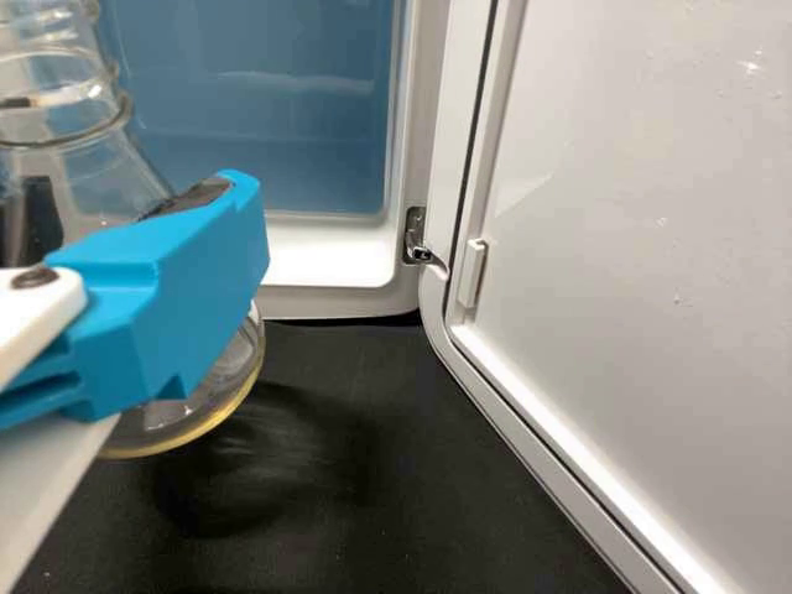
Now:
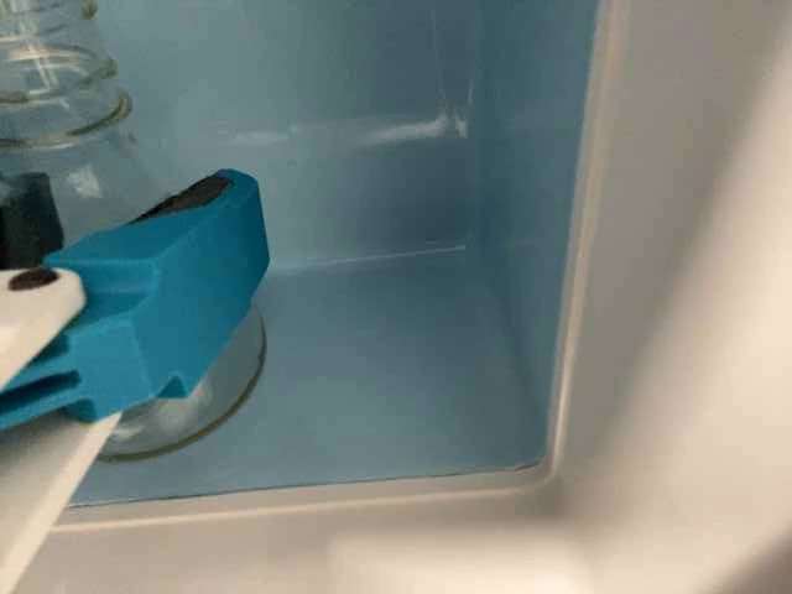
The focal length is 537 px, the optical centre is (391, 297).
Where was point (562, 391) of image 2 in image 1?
[387, 167]
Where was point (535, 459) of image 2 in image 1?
[376, 209]
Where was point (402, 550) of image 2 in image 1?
[310, 231]
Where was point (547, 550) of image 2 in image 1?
[373, 235]
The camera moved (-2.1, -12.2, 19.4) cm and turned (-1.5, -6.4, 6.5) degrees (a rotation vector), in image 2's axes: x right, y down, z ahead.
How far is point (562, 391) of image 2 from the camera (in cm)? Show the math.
Same point in image 1: (387, 167)
Lens distortion: small
Corrected for the turn = (387, 167) rotated by (1.5, 6.4, -6.5) degrees = (432, 149)
Parallax in y = 149 - 391 = -242 px
Pixels from centre = 149 - 297 = -148 px
Depth = (focal length · move down - pixels from centre · move ahead) / parallax = (537 · (-12.2) - (-148) · 19.4) / (-242) = (-6551.4 - (-2871.2)) / (-242) = -3680.2 / (-242) = 15.2 cm
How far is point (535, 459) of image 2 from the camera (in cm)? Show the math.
Same point in image 1: (376, 209)
Lens distortion: small
Corrected for the turn = (376, 209) rotated by (1.5, 6.4, -6.5) degrees = (425, 193)
Parallax in y = 193 - 459 = -266 px
Pixels from centre = 193 - 297 = -104 px
Depth = (focal length · move down - pixels from centre · move ahead) / parallax = (537 · (-12.2) - (-104) · 19.4) / (-266) = (-6551.4 - (-2017.6)) / (-266) = -4533.8 / (-266) = 17.0 cm
